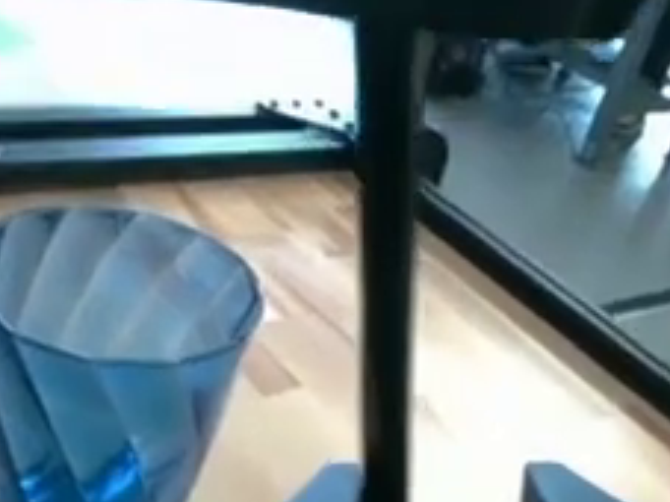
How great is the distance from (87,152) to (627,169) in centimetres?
312.0

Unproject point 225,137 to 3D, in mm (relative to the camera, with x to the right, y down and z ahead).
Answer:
(-72, -74, 653)

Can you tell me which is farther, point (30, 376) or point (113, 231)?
point (113, 231)

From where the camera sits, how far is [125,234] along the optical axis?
0.326 metres

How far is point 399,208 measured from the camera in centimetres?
8.9

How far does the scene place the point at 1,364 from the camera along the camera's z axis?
0.270 metres

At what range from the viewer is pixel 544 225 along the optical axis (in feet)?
9.311

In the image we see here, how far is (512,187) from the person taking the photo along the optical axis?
9.887 ft

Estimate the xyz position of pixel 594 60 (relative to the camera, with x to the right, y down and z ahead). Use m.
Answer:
(0.930, -0.673, 3.489)

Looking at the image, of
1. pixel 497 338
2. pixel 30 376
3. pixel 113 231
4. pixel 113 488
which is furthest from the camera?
pixel 497 338

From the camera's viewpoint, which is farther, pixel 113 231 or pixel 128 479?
pixel 113 231

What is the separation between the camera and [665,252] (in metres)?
2.900

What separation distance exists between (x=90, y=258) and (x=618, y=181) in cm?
317.6

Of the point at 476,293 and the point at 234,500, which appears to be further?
the point at 476,293

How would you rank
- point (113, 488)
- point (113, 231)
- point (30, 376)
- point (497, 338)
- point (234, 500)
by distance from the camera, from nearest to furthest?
point (30, 376) < point (113, 488) < point (113, 231) < point (234, 500) < point (497, 338)

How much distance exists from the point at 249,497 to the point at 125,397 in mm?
130

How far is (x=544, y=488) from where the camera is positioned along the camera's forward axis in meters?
0.097

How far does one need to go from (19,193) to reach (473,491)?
303 mm

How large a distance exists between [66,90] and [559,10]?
24.71 inches

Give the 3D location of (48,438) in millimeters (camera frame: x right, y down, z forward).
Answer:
(-83, 54, 278)

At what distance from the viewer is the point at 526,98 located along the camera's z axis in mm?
3751

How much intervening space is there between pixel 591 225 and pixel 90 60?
240.9cm

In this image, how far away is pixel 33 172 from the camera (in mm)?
551
